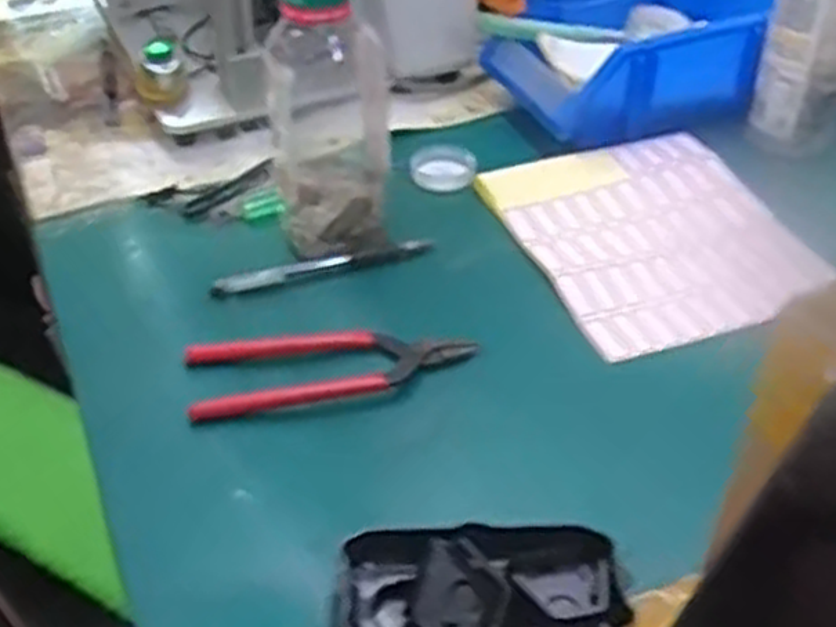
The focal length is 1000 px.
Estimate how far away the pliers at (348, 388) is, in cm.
50.1
